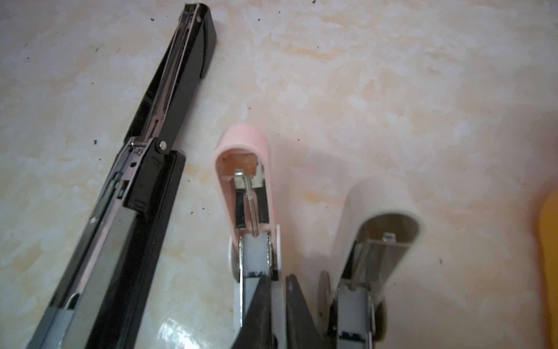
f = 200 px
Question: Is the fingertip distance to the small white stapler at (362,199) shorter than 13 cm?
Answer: Yes.

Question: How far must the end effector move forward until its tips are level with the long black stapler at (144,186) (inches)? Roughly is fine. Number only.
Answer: 2

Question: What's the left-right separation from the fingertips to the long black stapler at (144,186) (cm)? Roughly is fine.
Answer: left 8

